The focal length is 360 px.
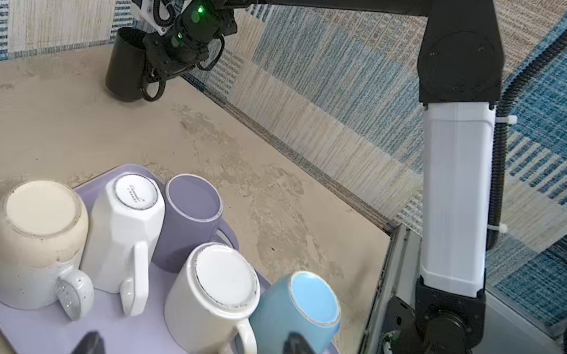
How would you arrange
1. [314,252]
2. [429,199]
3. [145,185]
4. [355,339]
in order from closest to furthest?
1. [145,185]
2. [429,199]
3. [355,339]
4. [314,252]

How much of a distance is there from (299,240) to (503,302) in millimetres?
430

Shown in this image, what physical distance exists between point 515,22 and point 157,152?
581 mm

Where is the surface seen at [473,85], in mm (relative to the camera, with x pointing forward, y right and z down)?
(364, 162, -78)

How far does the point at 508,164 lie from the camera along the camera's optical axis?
2.300 feet

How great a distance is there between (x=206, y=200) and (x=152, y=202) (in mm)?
88

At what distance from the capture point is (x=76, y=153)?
48.4cm

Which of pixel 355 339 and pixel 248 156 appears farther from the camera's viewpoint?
pixel 248 156

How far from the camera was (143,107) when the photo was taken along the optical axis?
0.648 metres

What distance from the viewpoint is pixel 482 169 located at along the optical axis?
1.285ft

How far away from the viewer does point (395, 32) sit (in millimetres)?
675

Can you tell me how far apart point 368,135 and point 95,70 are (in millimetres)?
559

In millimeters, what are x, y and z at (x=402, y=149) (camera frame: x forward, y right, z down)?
(752, 213, -53)

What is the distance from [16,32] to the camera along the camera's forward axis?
1.841 ft

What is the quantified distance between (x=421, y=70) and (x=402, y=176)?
420mm

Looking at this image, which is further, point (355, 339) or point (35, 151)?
point (355, 339)

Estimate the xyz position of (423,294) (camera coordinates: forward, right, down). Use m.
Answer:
(0.457, 0.145, 0.119)

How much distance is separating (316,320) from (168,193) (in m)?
0.197

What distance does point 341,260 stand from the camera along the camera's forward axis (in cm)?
62.9

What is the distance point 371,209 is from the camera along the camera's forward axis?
819 mm

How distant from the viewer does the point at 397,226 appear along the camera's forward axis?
804 millimetres

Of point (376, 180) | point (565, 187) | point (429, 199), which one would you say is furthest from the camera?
point (376, 180)

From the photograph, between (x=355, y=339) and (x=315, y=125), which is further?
(x=315, y=125)
